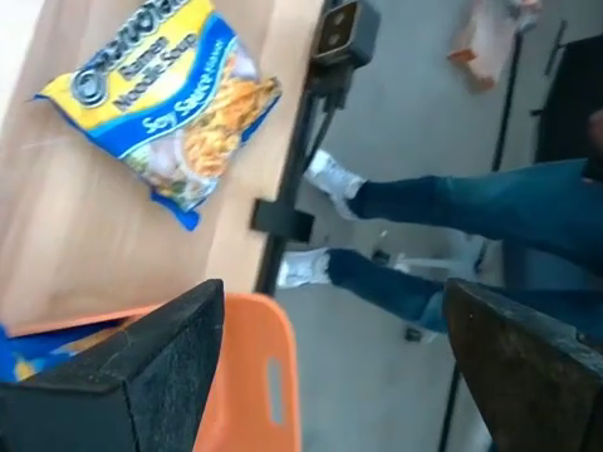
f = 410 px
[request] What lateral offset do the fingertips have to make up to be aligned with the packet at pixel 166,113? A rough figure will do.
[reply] left: 4 in
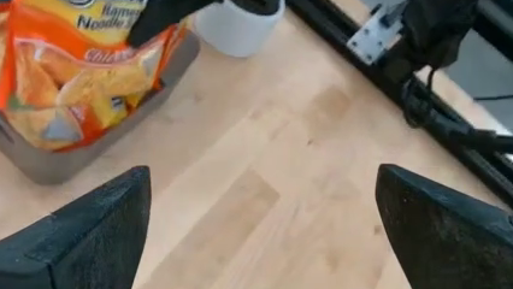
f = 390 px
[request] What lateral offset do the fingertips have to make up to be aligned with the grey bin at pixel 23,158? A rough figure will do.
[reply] left: 7 in
